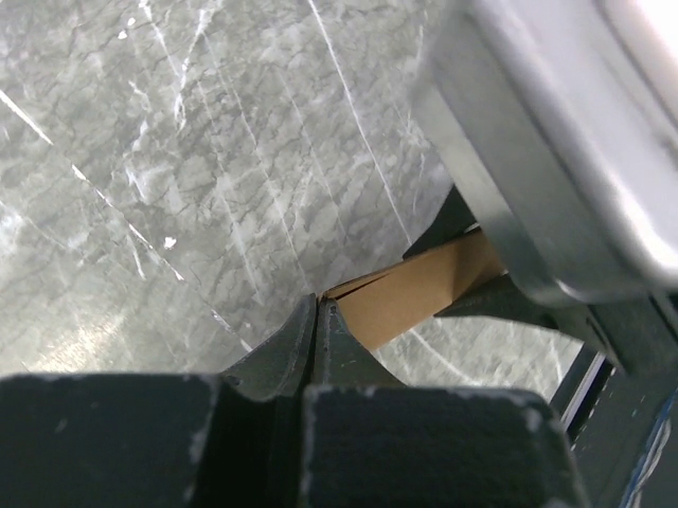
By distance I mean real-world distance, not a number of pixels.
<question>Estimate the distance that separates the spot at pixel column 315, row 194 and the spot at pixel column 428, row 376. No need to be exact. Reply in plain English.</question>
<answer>Taking depth into account, the spot at pixel column 315, row 194 and the spot at pixel column 428, row 376 are 0.14 meters apart.</answer>
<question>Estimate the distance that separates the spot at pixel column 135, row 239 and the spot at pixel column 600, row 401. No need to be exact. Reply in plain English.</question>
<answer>Taking depth into account, the spot at pixel column 135, row 239 and the spot at pixel column 600, row 401 are 0.34 meters apart.</answer>
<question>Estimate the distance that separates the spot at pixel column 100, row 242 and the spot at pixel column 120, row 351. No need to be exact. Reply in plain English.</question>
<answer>Taking depth into account, the spot at pixel column 100, row 242 and the spot at pixel column 120, row 351 are 0.06 meters apart.</answer>
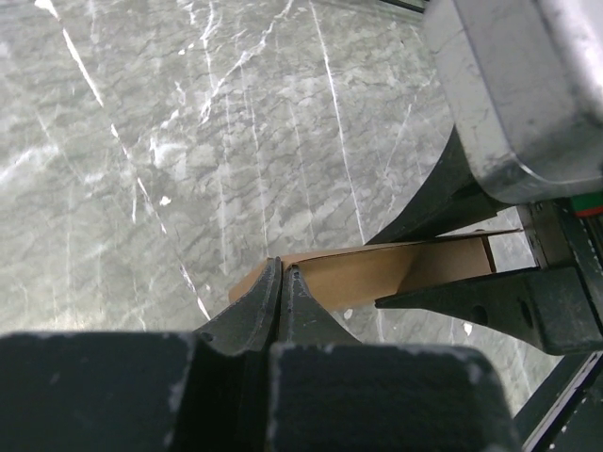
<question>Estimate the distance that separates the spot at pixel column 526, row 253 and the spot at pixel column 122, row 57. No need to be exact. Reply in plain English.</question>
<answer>Taking depth into account, the spot at pixel column 526, row 253 and the spot at pixel column 122, row 57 are 0.38 meters apart.</answer>
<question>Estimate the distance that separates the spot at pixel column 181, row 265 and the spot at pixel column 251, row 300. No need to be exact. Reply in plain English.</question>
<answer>Taking depth into account, the spot at pixel column 181, row 265 and the spot at pixel column 251, row 300 are 0.14 meters apart.</answer>
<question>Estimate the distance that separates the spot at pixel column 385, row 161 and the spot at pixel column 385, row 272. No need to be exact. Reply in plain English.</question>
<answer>Taking depth into account, the spot at pixel column 385, row 161 and the spot at pixel column 385, row 272 are 0.16 meters apart.</answer>
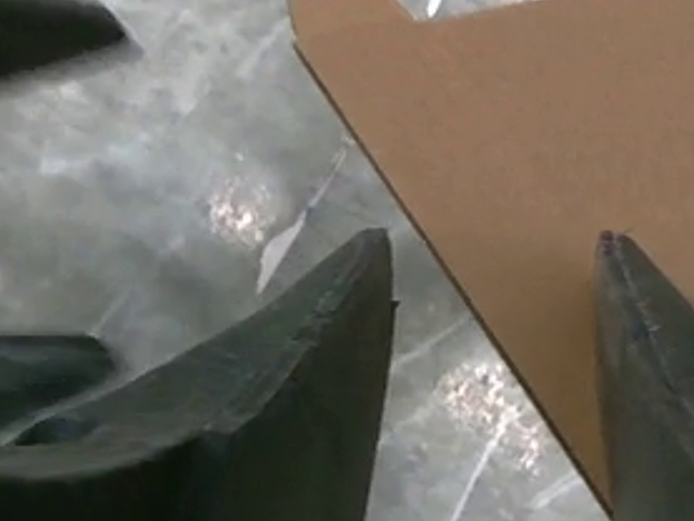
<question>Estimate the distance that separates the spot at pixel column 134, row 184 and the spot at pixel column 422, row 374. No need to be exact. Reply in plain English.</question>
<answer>Taking depth into account, the spot at pixel column 134, row 184 and the spot at pixel column 422, row 374 are 0.11 meters apart.</answer>
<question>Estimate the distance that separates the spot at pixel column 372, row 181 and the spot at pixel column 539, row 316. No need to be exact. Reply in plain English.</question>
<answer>Taking depth into account, the spot at pixel column 372, row 181 and the spot at pixel column 539, row 316 are 0.13 meters apart.</answer>
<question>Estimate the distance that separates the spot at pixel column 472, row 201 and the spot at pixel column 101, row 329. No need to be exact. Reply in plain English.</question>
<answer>Taking depth into account, the spot at pixel column 472, row 201 and the spot at pixel column 101, row 329 are 0.18 meters apart.</answer>
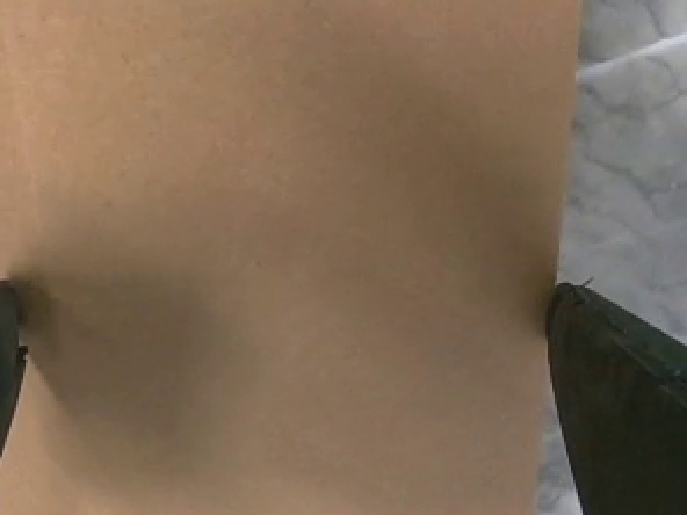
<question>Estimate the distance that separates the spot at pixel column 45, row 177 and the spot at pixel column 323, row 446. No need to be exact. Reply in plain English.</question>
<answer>Taking depth into account, the spot at pixel column 45, row 177 and the spot at pixel column 323, row 446 are 0.07 meters apart.</answer>
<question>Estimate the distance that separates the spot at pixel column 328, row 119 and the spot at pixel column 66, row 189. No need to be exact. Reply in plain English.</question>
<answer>Taking depth into account, the spot at pixel column 328, row 119 and the spot at pixel column 66, row 189 are 0.04 meters apart.</answer>
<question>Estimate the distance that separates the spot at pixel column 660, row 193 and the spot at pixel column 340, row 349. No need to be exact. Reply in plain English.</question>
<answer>Taking depth into account, the spot at pixel column 660, row 193 and the spot at pixel column 340, row 349 are 0.07 meters apart.</answer>
